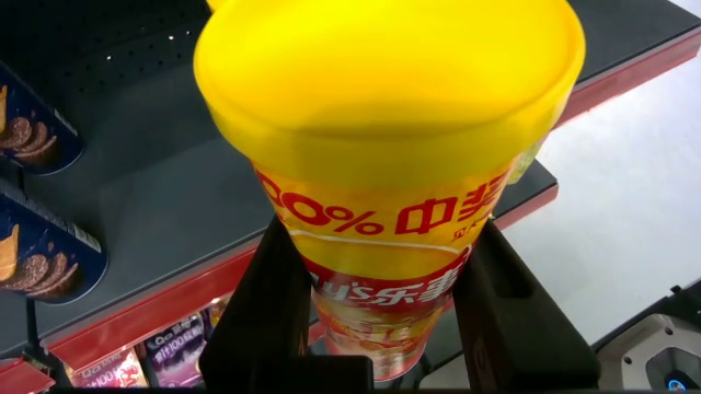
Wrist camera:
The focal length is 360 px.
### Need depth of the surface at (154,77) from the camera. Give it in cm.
48 centimetres.

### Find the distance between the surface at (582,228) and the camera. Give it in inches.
53 inches.

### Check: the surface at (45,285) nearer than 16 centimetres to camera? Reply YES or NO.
NO.

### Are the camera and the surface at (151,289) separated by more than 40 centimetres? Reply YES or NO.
NO.

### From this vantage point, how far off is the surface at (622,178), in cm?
144 centimetres.

